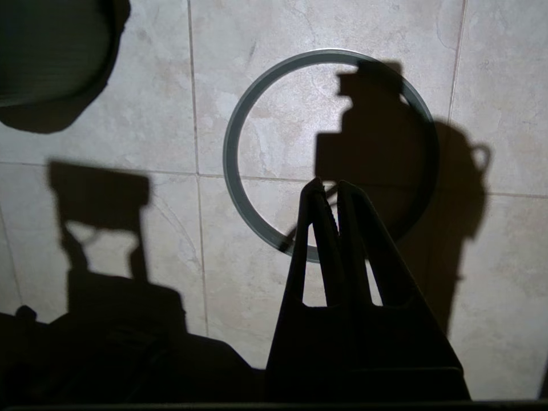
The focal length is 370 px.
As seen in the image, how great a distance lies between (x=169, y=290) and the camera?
556 millimetres

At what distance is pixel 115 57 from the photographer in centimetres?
47.0

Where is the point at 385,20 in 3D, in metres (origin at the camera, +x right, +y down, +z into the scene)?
(0.122, -0.202, 0.393)

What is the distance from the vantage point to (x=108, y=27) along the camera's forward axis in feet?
1.497

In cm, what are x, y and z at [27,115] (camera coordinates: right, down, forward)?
(-32.5, -12.0, 52.0)

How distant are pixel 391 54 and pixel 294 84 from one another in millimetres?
114

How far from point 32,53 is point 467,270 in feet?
1.768

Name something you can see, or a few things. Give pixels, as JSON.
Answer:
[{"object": "ring", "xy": [234, 172]}]

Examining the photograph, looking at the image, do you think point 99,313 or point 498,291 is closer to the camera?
point 498,291

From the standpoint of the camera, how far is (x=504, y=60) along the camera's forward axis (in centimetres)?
37.7

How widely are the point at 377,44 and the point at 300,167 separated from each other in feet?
0.541

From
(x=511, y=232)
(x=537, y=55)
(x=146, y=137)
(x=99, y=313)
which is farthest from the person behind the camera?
(x=99, y=313)

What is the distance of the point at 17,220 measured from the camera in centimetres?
57.5

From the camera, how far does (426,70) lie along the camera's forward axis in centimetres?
39.7

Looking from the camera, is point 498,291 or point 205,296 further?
point 205,296

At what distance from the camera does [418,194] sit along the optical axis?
437 millimetres

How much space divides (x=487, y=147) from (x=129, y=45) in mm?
441

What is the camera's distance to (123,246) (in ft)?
1.807
